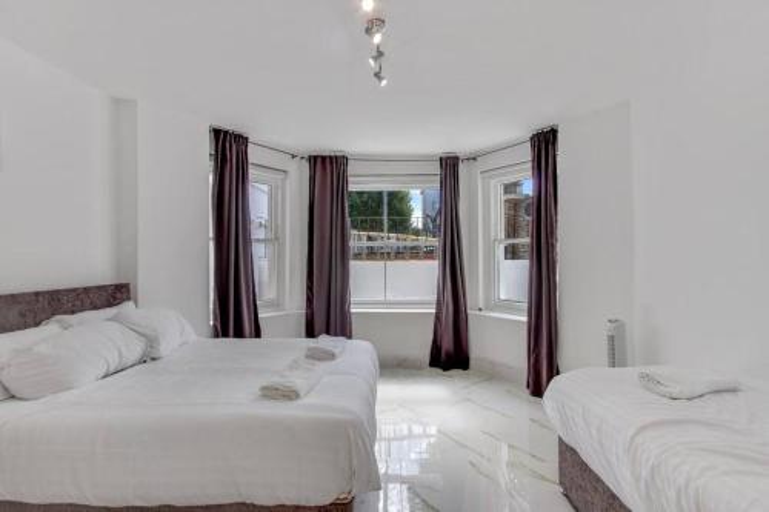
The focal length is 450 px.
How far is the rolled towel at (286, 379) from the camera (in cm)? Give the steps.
Edge pixels: (268, 399), (320, 362)
Actual size ≈ 29.5 cm
Apparent size = √((320 - 268)² + (399 - 362)²) = 64 px
Depth = focal length · actual size / apparent size = 450 · 29.5 / 64 = 207.4 cm
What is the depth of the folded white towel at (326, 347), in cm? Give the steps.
Edge pixels: (306, 347), (344, 347)
Actual size ≈ 23.4 cm
Apparent size = 344 - 306 = 38 px
Depth = focal length · actual size / apparent size = 450 · 23.4 / 38 = 277.1 cm
